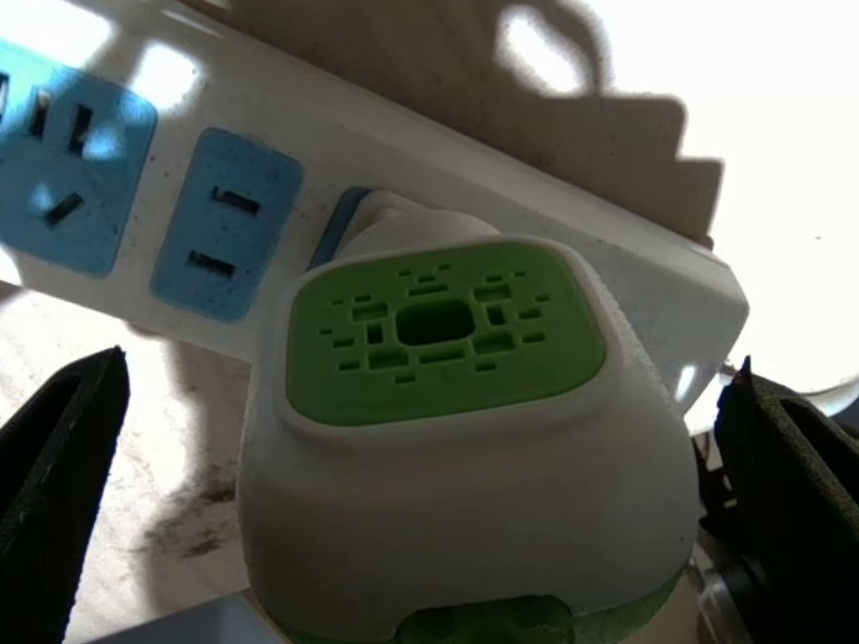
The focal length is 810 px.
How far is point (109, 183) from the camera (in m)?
0.137
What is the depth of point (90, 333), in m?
0.187
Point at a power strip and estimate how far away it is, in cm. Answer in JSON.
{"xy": [99, 152], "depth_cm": 13.4}
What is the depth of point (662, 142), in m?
0.169
